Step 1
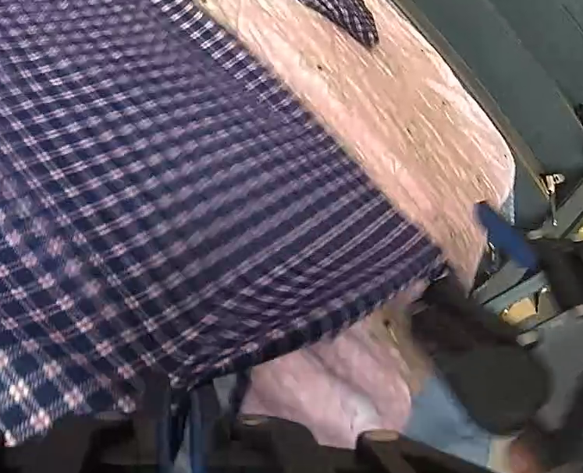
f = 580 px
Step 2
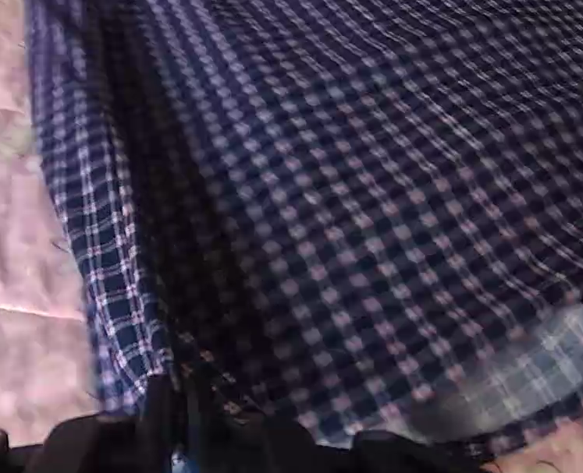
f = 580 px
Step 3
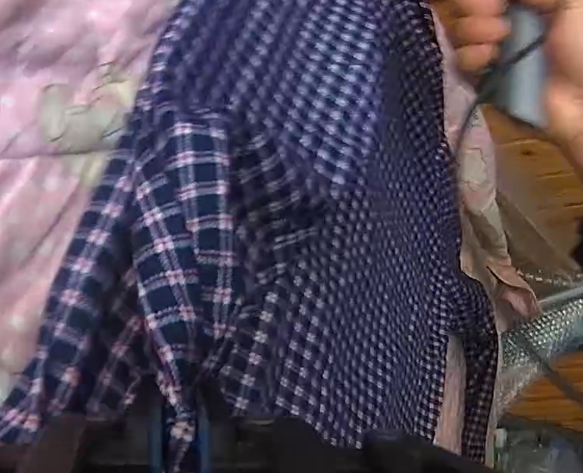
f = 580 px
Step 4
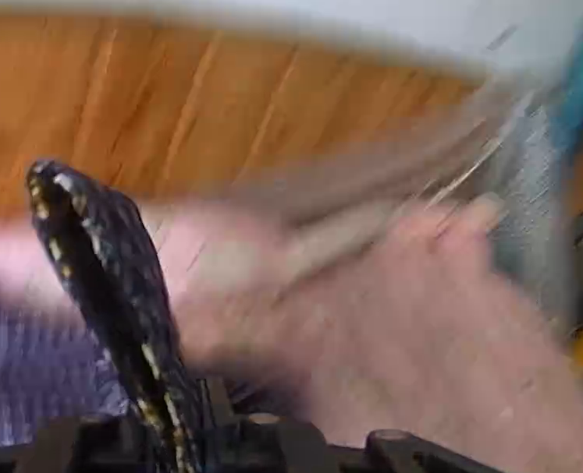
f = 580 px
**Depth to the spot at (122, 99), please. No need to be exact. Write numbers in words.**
Forty-two centimetres

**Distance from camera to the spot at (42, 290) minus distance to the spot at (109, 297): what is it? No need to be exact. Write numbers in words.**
Thirty-four centimetres

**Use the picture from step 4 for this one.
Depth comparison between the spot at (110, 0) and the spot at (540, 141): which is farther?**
The spot at (540, 141)

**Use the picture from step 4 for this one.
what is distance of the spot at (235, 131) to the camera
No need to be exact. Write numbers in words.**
Fifty centimetres

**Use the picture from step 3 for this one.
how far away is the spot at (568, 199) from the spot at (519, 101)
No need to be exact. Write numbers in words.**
Sixty-six centimetres

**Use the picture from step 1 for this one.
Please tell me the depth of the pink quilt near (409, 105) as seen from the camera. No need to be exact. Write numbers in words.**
Fifty-six centimetres

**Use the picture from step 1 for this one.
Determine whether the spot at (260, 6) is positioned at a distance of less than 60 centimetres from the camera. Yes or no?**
Yes

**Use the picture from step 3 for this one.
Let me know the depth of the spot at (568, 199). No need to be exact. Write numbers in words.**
Ninety-one centimetres

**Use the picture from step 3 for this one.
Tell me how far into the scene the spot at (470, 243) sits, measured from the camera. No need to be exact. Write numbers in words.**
Eighty-five centimetres

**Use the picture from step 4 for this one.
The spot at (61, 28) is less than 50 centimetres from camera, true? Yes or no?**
Yes

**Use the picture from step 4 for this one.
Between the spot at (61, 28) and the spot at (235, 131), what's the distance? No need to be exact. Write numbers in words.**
Nineteen centimetres

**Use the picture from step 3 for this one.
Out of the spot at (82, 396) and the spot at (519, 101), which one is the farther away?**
The spot at (519, 101)

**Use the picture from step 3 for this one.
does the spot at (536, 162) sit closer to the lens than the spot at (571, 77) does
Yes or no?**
No

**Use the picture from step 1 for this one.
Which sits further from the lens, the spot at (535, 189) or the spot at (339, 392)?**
The spot at (535, 189)

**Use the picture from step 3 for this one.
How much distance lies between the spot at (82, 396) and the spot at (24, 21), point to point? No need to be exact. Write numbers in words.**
Twelve centimetres

